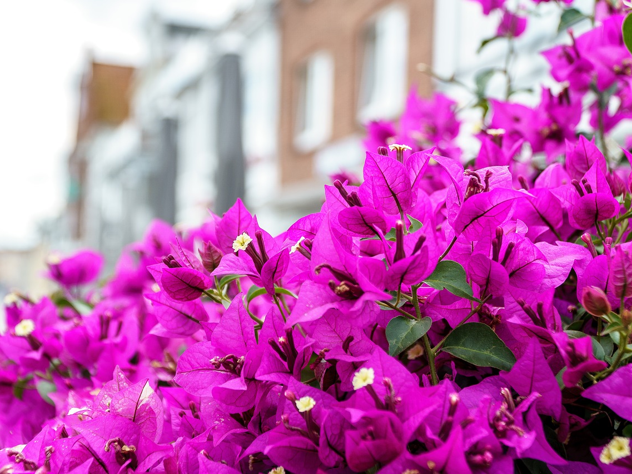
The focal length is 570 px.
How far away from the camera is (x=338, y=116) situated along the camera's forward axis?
4344mm

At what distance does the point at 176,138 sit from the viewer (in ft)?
10.8

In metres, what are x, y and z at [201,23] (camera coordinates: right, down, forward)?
(-1.60, -2.99, 7.98)

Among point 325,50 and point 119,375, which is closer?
point 119,375

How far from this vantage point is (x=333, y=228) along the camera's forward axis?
34cm

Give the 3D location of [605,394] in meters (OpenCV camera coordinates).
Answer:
(0.15, 0.08, 0.29)

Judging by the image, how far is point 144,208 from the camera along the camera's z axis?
424 cm

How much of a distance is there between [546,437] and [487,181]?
0.15 metres

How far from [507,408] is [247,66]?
5.75 metres

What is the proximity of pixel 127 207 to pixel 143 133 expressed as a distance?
73 centimetres

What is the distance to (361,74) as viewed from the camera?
416 cm

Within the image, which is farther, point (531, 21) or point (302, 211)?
point (302, 211)

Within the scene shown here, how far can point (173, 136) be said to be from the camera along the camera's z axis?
3.28 m

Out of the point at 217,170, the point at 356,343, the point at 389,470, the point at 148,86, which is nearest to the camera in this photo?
the point at 389,470

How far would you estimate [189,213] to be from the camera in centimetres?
644

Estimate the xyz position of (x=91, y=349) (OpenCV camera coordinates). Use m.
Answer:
(-0.21, 0.11, 0.54)

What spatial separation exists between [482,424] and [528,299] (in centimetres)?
10

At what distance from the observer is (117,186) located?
969cm

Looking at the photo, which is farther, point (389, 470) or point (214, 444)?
point (214, 444)

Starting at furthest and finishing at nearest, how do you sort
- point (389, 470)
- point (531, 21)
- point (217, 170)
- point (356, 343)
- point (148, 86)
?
point (148, 86)
point (217, 170)
point (531, 21)
point (356, 343)
point (389, 470)

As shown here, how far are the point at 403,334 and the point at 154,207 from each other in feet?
10.2

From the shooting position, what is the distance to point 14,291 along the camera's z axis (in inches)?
26.0

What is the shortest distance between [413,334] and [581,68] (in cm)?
40
